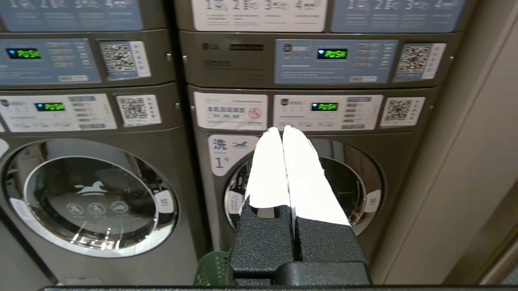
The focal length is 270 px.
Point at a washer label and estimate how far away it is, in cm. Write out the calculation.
Location: (313, 112)
Opposite edges: (273, 113), (378, 113)
Apparent span = 378 - 273 = 105 px
Actual span: about 27.9 cm
Distance from the camera = focal length * actual span / apparent span = 270 * 27.9 / 105 = 71.7 cm
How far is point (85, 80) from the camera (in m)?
0.64
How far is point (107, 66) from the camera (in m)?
0.63
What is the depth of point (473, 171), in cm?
81.9
